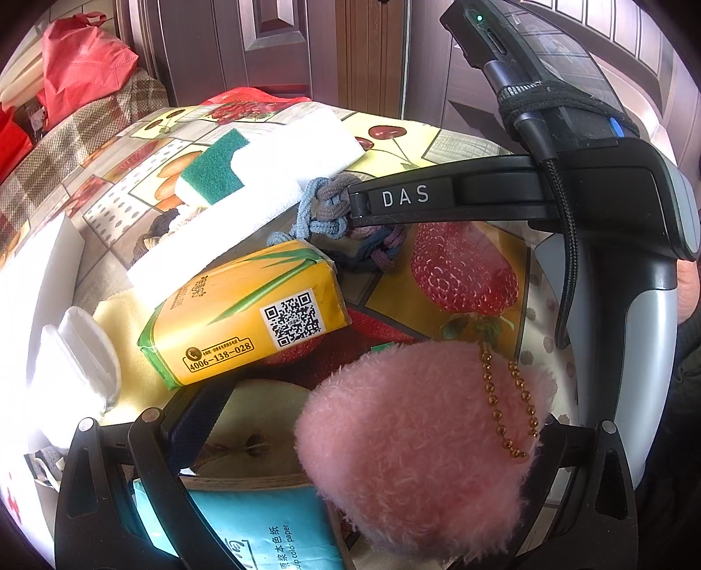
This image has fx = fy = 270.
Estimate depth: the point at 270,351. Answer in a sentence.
It's roughly 8.8 cm from the lens.

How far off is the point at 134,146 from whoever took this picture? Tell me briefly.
28.8 cm or so.

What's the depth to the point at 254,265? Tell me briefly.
Roughly 9.6 cm from the viewpoint.

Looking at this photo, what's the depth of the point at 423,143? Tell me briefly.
Somewhere near 22.3 cm.

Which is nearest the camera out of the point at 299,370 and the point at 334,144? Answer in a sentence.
The point at 299,370 is nearer the lens.

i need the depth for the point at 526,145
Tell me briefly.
About 6.1 cm.

